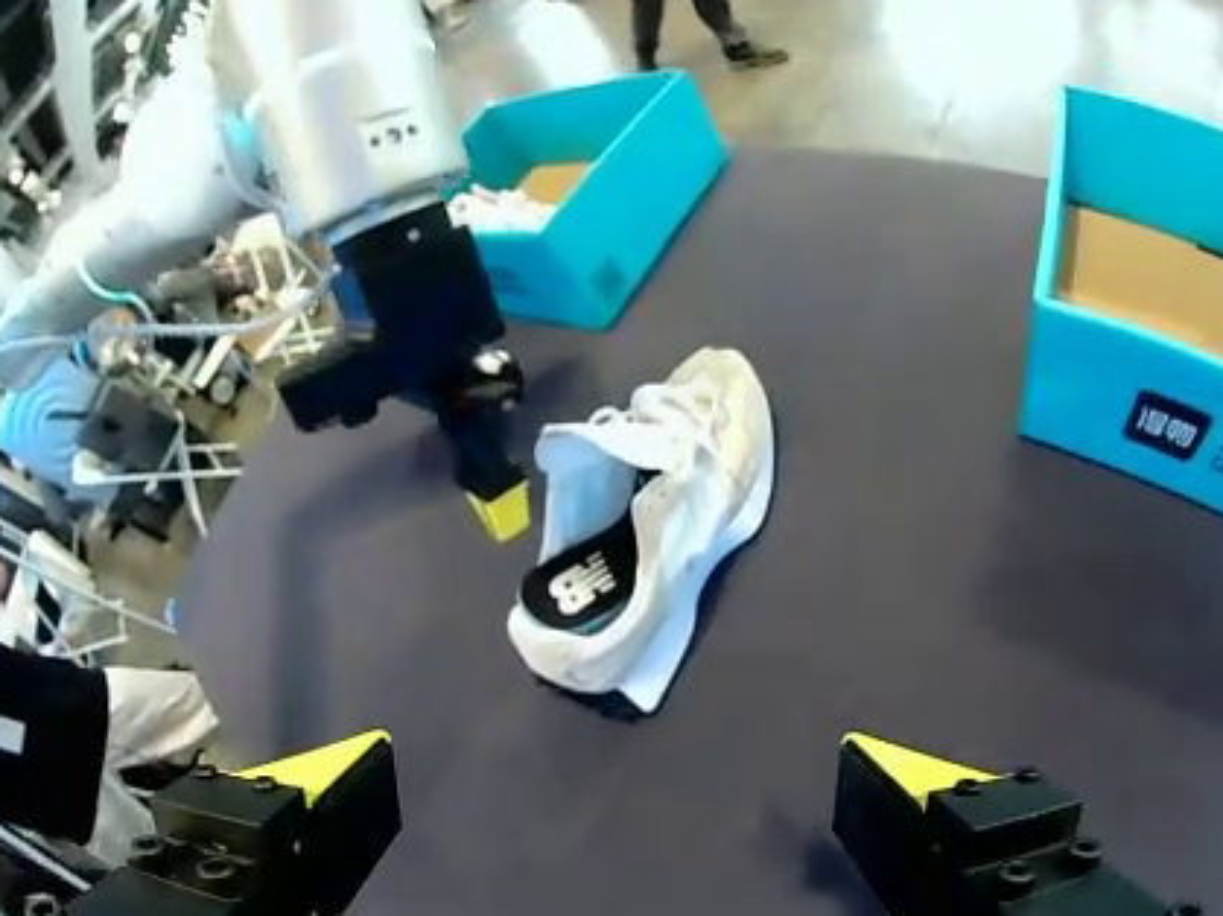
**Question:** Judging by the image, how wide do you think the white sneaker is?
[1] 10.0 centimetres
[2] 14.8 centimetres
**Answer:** 2

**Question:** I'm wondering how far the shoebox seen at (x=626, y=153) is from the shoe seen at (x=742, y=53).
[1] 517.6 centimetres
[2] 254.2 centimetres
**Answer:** 2

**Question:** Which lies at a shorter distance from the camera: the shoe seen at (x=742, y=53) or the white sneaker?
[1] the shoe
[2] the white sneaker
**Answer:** 2

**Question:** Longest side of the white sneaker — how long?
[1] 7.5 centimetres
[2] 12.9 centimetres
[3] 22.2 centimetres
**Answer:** 3

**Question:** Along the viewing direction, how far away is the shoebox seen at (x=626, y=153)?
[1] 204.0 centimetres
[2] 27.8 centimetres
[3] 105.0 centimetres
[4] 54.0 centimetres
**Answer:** 4

